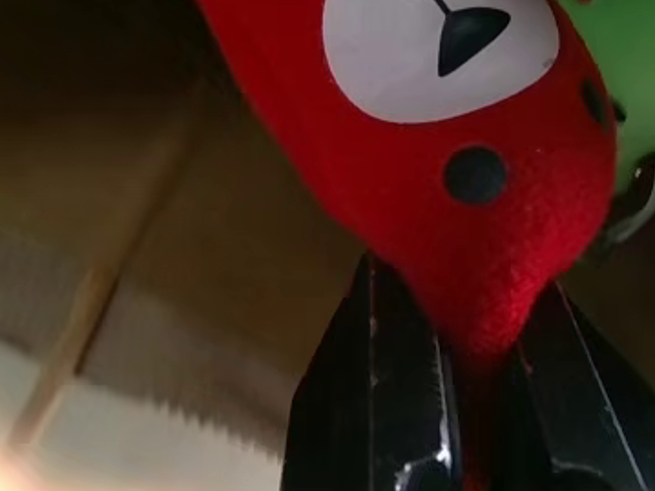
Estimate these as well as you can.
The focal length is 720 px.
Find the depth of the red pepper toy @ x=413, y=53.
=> about 0.09 meters
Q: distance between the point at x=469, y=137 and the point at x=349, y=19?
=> about 0.02 meters
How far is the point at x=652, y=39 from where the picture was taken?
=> about 0.12 meters
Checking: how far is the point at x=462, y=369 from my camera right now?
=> about 0.07 meters
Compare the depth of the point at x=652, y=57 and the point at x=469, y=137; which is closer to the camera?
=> the point at x=469, y=137
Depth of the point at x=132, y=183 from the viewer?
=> about 0.15 meters
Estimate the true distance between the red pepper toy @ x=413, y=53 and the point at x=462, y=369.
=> about 0.04 meters
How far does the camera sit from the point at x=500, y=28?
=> about 0.08 meters
